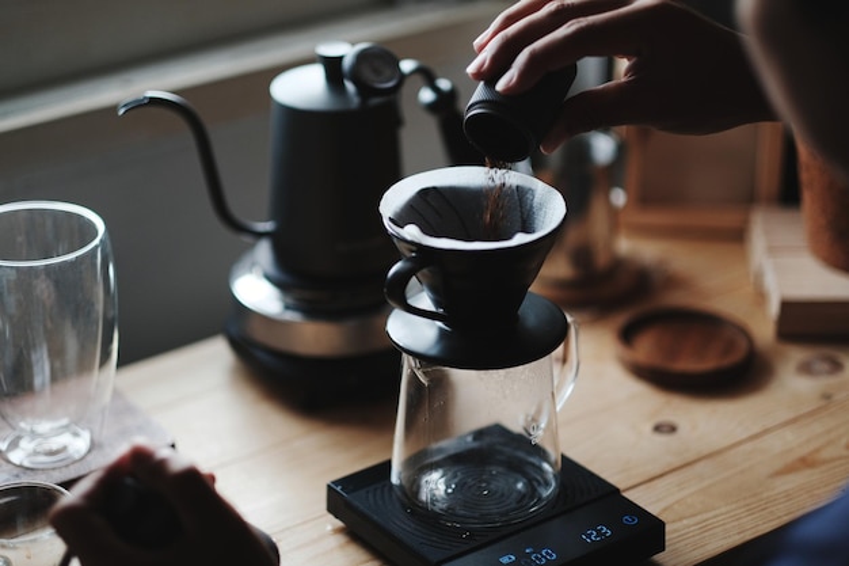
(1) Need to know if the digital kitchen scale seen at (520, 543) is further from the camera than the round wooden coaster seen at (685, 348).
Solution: no
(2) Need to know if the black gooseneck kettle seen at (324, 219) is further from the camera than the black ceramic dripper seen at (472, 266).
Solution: yes
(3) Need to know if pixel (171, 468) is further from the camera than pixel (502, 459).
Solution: no
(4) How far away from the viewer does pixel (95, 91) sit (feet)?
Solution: 4.9
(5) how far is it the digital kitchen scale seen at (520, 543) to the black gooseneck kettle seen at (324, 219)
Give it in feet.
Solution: 1.0
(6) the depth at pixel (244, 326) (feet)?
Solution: 4.5
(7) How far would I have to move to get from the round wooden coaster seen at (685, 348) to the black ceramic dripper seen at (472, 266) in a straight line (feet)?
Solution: 1.2
